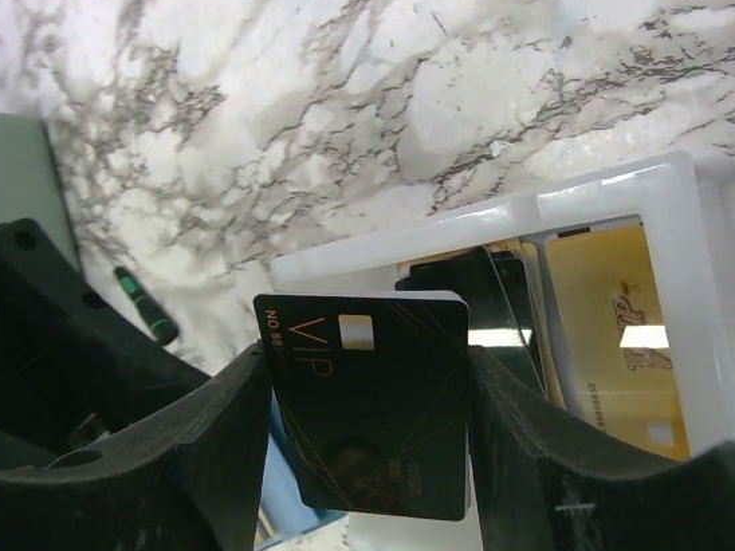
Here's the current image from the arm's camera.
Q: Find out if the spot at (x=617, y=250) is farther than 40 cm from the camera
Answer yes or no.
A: no
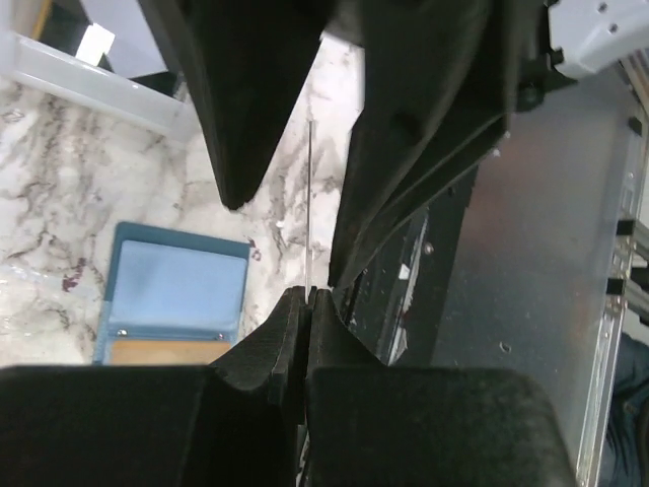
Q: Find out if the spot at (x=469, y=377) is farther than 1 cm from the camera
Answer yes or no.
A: yes
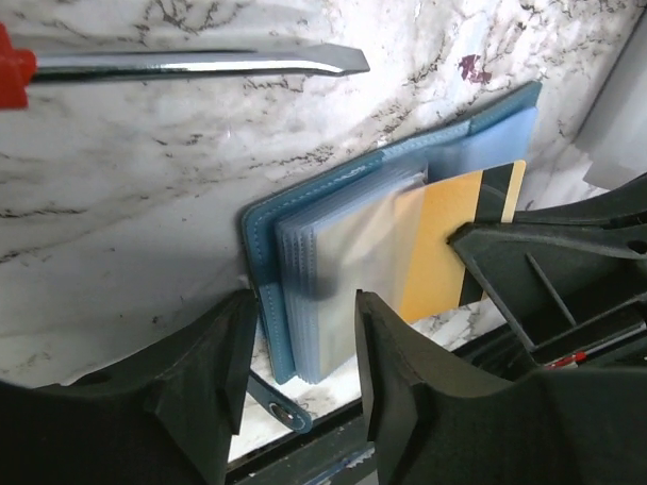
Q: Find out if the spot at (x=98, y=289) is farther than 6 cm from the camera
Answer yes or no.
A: yes
